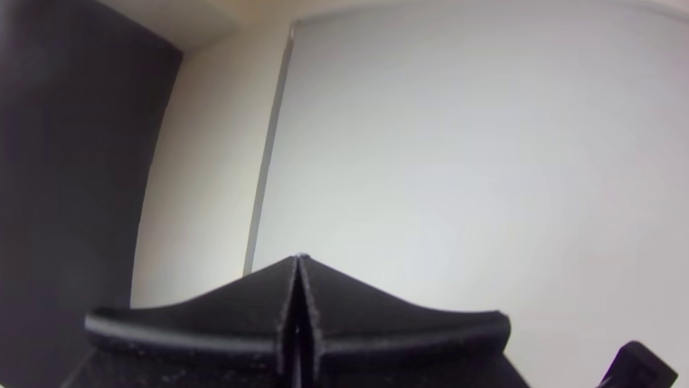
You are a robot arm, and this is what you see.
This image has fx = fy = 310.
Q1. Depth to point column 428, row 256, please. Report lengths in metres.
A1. 0.54 m

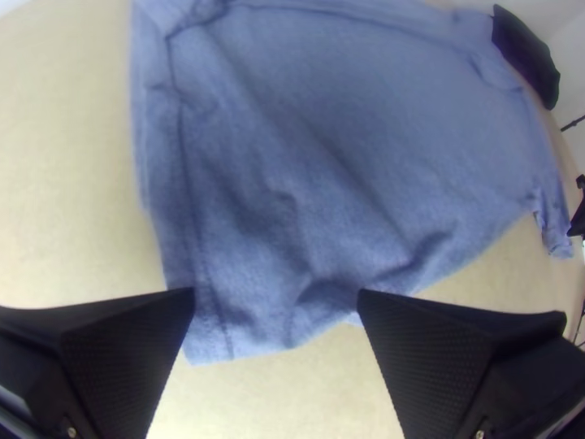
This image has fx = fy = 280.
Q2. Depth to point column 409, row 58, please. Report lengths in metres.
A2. 0.25 m

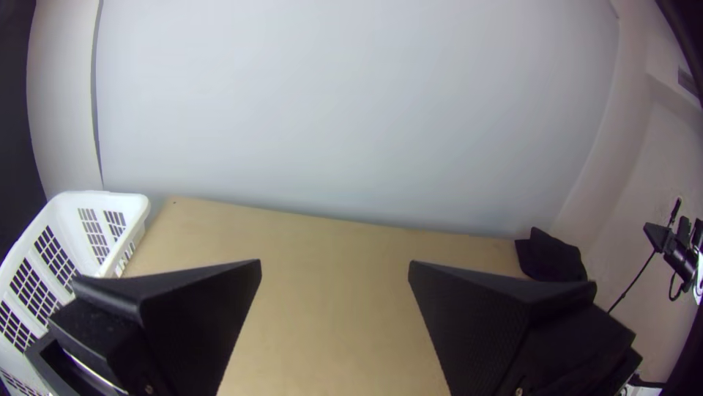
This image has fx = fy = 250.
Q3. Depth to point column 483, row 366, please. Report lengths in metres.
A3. 0.05 m

